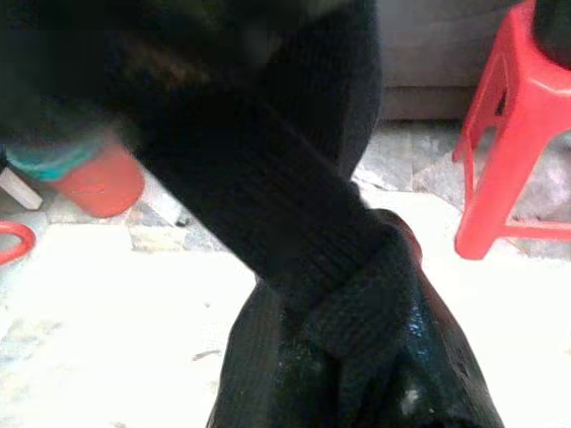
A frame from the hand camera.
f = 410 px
(1) Distance of point 46,204 relative to point 565,418, in cm? Roughly is fine.
Solution: 138 centimetres.
(2) Camera-wise, point 530,101 or point 209,326, which is closer?
Solution: Point 530,101.
(3) For this image, determine the depth of point 565,418. Measure in cm. Roughly is fine.
Solution: 69 centimetres.
(4) Point 78,339 — depth, in cm? Roughly is fine.
Solution: 97 centimetres.
(5) Tell me if point 466,144 is beyond 66 centimetres from the camera. Answer yes or no.
Solution: Yes.
(6) Estimate the camera's range to point 551,274. Measure in cm. Roughly is fine.
Solution: 85 centimetres.
(7) does point 46,204 exceed 60 centimetres in distance from the camera
Answer yes or no.
Solution: Yes.
